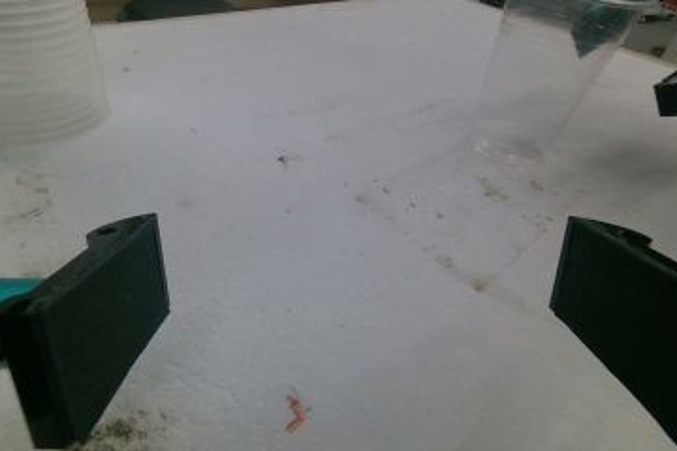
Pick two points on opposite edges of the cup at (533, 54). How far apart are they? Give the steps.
True span ≈ 5.8 cm
Edge pixels: (500, 31), (586, 92)
Span in pixels = sqrt((586 - 500)^2 + (92 - 31)^2) = 105 px
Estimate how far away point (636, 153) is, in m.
0.286
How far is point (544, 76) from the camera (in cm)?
21.9
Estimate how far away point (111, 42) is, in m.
0.322
